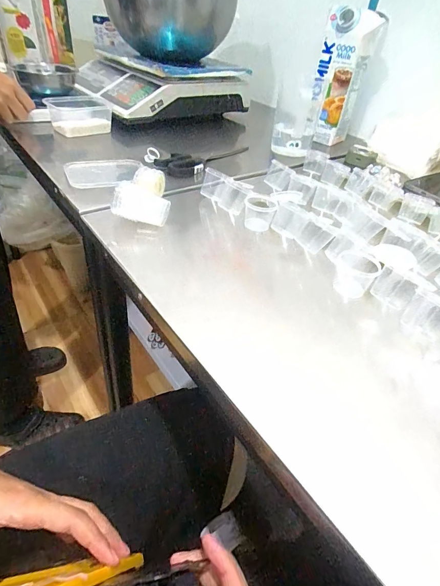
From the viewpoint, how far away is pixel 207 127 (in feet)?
2.56

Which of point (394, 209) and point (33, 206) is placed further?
point (33, 206)

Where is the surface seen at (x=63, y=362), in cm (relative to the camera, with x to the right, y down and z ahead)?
(-49.3, 21.7, 107.1)

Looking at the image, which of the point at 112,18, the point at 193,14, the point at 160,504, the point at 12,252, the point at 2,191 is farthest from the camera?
the point at 12,252

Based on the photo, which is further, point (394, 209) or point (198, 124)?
point (198, 124)

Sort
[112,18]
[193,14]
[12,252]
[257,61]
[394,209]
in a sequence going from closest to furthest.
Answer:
[394,209] → [193,14] → [112,18] → [257,61] → [12,252]

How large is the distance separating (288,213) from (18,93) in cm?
50.3

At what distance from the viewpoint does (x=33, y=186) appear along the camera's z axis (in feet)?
3.61

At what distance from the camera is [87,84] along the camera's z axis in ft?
2.43

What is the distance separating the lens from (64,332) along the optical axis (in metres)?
1.19

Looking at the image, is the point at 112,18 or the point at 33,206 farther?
the point at 33,206

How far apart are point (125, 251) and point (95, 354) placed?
885 millimetres

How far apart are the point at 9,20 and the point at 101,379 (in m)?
0.97

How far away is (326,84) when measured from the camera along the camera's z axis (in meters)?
0.65

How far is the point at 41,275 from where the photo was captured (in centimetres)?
148.2

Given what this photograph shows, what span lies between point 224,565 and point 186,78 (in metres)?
0.73

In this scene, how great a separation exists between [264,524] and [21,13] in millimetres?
1054

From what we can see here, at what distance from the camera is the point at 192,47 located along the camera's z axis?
744mm

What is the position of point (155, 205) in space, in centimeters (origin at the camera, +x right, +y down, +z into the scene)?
(-7.2, -9.7, 36.9)

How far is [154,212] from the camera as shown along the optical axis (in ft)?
1.23

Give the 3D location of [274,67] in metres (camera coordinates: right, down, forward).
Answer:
(0.179, -0.744, 1.078)

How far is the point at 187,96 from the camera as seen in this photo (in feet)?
2.19

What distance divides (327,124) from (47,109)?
549mm
